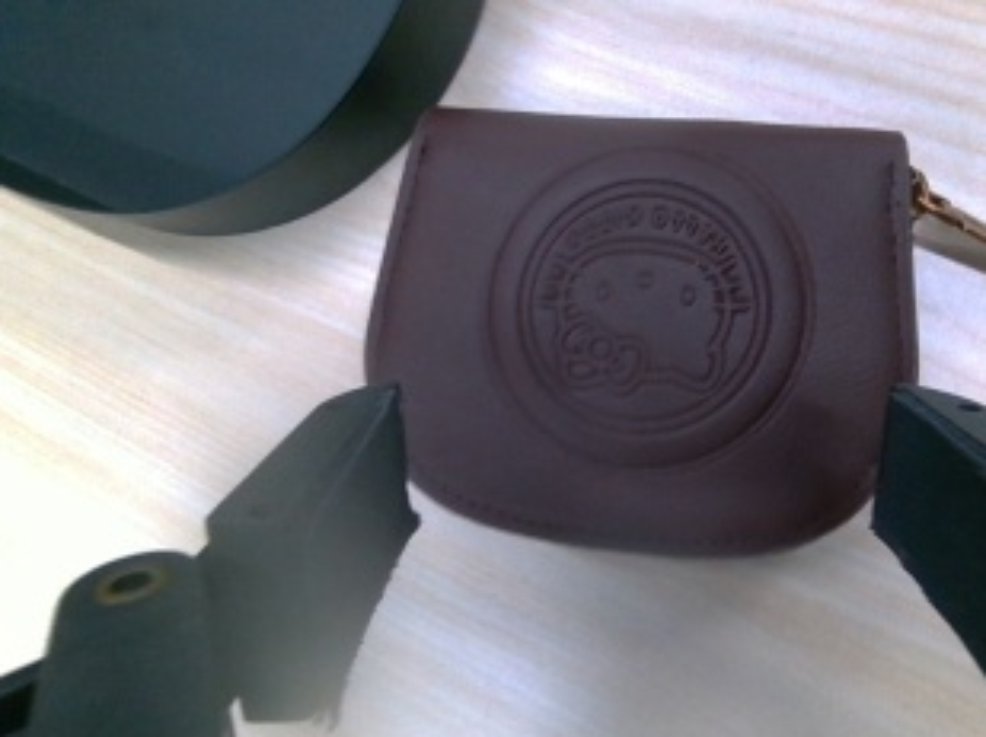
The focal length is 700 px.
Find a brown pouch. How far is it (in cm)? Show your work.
Pixel: (642, 317)
Endpoints: (372, 322), (914, 348)
Span in pixels = sqrt((914 - 372)^2 + (348 - 322)^2) = 543 px
Actual span ≈ 10.5 cm
Distance from the camera = focal length * actual span / span in pixels = 700 * 10.5 / 543 = 13.5 cm
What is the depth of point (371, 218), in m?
0.17
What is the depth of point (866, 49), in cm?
15.1
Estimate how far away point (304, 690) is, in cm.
6.9
